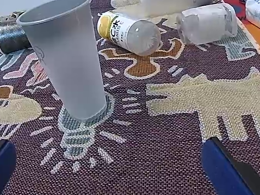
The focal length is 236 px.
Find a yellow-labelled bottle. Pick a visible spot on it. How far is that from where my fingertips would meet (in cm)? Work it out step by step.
Where the fingertips would meet: at (109, 136), depth ≈ 12.9 cm
Yellow-labelled bottle: at (127, 31), depth ≈ 39.9 cm
Forward = object depth - fingertip depth = 39.9 - 12.9 = 27.0 cm
Right of the fingertips ≈ 3.2 cm
Down from the fingertips ≈ -10.6 cm
Total distance = sqrt(forward^2 + right^2 + down^2) = sqrt(27.0^2 + 3.2^2 + (-10.6)^2) = 29.2 cm
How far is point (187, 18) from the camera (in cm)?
38.6
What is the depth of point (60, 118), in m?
0.321
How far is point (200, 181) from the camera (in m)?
0.194
